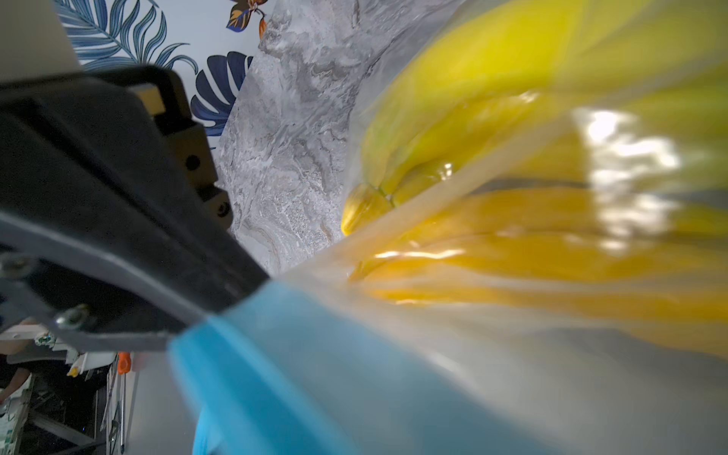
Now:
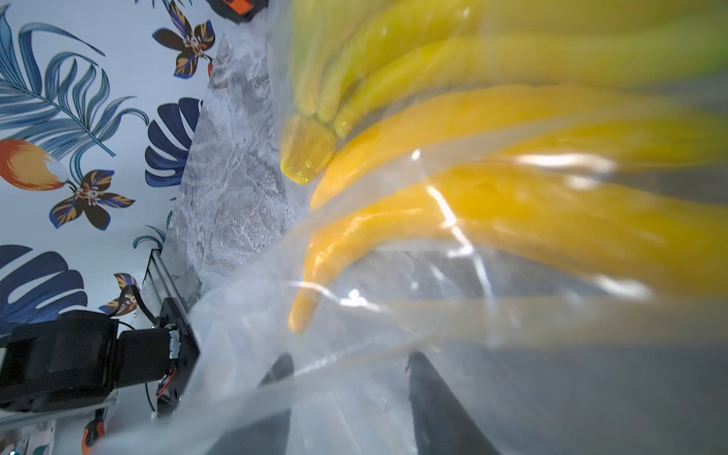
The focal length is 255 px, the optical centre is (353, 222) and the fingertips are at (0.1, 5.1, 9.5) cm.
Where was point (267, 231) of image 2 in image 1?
[307, 220]
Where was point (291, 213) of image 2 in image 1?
[332, 214]
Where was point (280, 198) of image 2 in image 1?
[323, 196]
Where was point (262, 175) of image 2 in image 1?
[309, 167]
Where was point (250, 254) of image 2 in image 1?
[289, 235]
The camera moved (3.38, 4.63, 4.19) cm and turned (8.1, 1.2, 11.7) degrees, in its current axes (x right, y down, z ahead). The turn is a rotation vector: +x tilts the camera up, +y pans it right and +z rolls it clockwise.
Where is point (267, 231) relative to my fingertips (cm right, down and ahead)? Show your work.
In image 1: (307, 220)
Lens distortion: small
Without the rotation = (307, 220) rotated by (-8.1, -1.2, -11.7) degrees = (305, 266)
Parallax in x = 305 − 267 = 38 px
Pixels from centre = 305 − 353 = -48 px
Depth = (focal length × move right − pixels from centre × move ahead) ÷ parallax = (255 × 3.38 − (-48) × 4.19) ÷ 38 = (861.9 − (-201.12)) ÷ 38 = 1063.02 ÷ 38 = 28.0 cm
Right of the camera = (x − centre x) × depth ÷ focal length = (267 − 353) × 28.0 ÷ 255 = -9.4 cm
Down from the camera = (y − centre y) × depth ÷ focal length = (231 − 222) × 28.0 ÷ 255 = 1.0 cm
Offset = (right, down, depth) − fingertips = (-9.4, 1.0, 28.0) − (0.1, 5.1, 9.5) = (-9.5, -4.1, 18.5) cm
If I closed now, would that point be between the fingertips? no
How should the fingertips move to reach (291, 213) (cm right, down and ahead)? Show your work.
In image 1: (332, 214)
Lens distortion: small
Without the rotation = (332, 214) rotated by (-8.1, -1.2, -11.7) degrees = (329, 255)
Parallax in y = 255 − 213 = 42 px
Pixels from centre = 255 − 222 = 33 px
Depth = (focal length × move down − pixels from centre × move ahead) ÷ parallax = (255 × 4.63 − 33 × 4.19) ÷ 42 = (1180.65 − 138.27) ÷ 42 = 1042.38 ÷ 42 = 24.8 cm
Right of the camera = (x − centre x) × depth ÷ focal length = (291 − 353) × 24.8 ÷ 255 = -6.0 cm
Down from the camera = (y − centre y) × depth ÷ focal length = (213 − 222) × 24.8 ÷ 255 = -0.9 cm
Offset = (right, down, depth) − fingertips = (-6.0, -0.9, 24.8) − (0.1, 5.1, 9.5) = (-6.1, -6.0, 15.3) cm
If I closed now, would that point be between the fingertips? no
